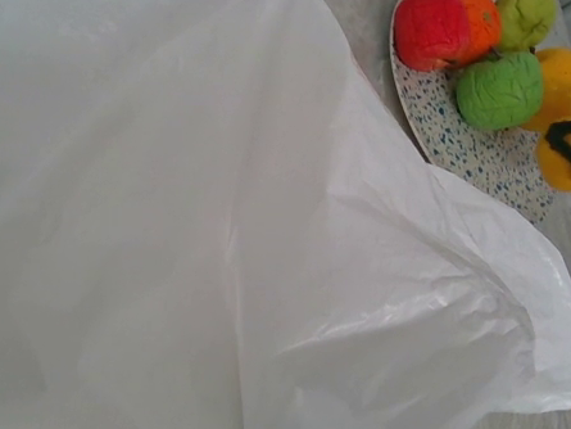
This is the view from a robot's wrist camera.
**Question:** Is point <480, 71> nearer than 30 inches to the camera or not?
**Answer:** Yes

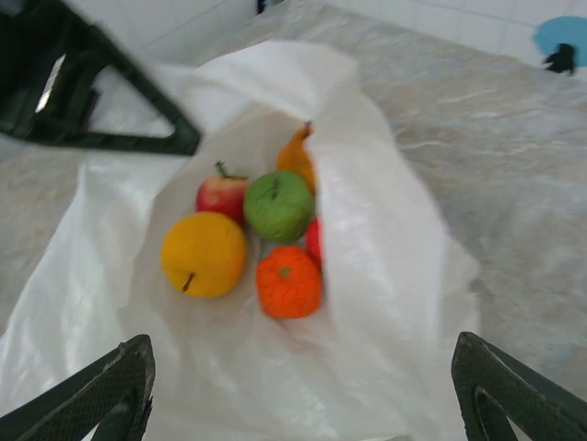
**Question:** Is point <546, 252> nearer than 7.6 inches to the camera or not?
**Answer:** No

